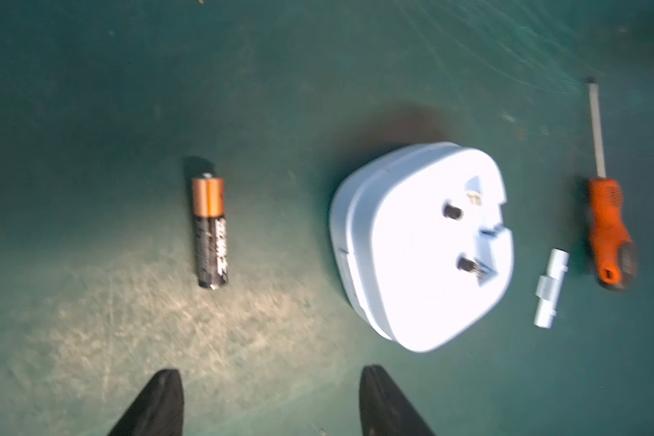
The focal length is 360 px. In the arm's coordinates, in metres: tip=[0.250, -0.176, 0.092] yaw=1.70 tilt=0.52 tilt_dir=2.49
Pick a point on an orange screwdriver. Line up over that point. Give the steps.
Orange screwdriver: at (610, 230)
Going straight down, the gripper lands at: (214, 267)
Gap right in the picture ≈ 0.294 m
Gap up in the picture ≈ -0.013 m (measured parallel to the ground, though from here the point appears above the landing spot)
Picture right, in the arm's axes = (cos(yaw), sin(yaw)) = (cos(1.70), sin(1.70)) = (-0.129, 0.992)
Picture up, in the arm's axes = (-sin(yaw), cos(yaw)) = (-0.992, -0.129)
Move = gap right · picture right + gap up · picture up = 0.294 · (-0.129, 0.992) + (-0.013) · (-0.992, -0.129) = (-0.025, 0.293) m
New position = tip + move = (0.250, -0.176) + (-0.025, 0.293) = (0.225, 0.117) m
Length of the move = √((-0.025)² + 0.293²) = 0.294 m
Lined up already (within 0.02 m)? 0.294 ≥ 0.02, so no
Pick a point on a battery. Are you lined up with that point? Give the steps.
Battery: at (209, 232)
Going straight down, the gripper lands at: (214, 267)
Gap right in the picture ≈ -0.002 m
Gap up in the picture ≈ 0.015 m
Picture right, in the arm's axes = (cos(yaw), sin(yaw)) = (cos(1.70), sin(1.70)) = (-0.129, 0.992)
Picture up, in the arm's axes = (-sin(yaw), cos(yaw)) = (-0.992, -0.129)
Move = gap right · picture right + gap up · picture up = -0.002 · (-0.129, 0.992) + 0.015 · (-0.992, -0.129) = (-0.015, -0.004) m
New position = tip + move = (0.250, -0.176) + (-0.015, -0.004) = (0.235, -0.180) m
Length of the move = √((-0.015)² + (-0.004)²) = 0.016 m
Lined up (within 0.02 m)? 0.016 < 0.02, so yes
